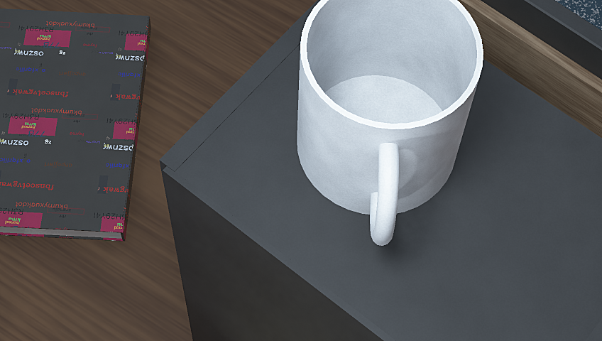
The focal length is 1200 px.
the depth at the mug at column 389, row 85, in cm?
68.2
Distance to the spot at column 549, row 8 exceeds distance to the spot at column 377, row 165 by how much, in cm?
13.2
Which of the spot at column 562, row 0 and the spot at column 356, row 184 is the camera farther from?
spot at column 562, row 0
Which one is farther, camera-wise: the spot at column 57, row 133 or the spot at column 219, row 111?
spot at column 57, row 133
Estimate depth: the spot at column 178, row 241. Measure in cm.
74.2
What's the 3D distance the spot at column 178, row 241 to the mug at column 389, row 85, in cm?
16.7
